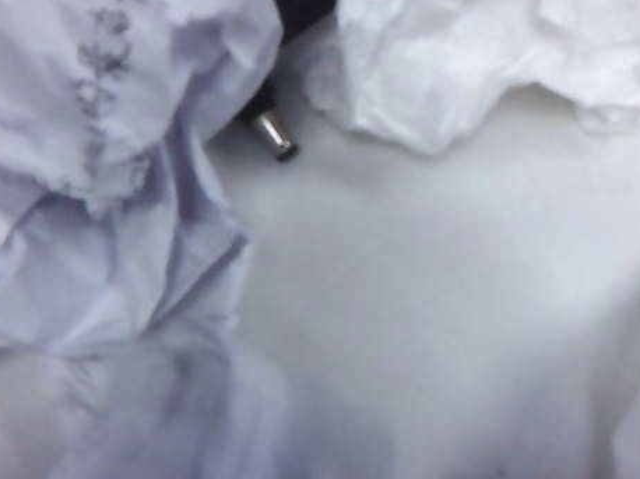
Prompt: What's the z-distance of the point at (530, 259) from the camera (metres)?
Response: About 0.114 m from the camera.

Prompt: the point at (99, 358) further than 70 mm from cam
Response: yes

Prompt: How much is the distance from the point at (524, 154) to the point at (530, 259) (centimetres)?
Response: Estimated: 2.1 cm.

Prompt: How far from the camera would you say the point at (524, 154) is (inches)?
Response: Approximately 4.7 in.

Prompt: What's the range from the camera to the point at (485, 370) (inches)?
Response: It's 4.2 in away.

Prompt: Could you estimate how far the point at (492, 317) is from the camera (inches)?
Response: 4.4 in, roughly.

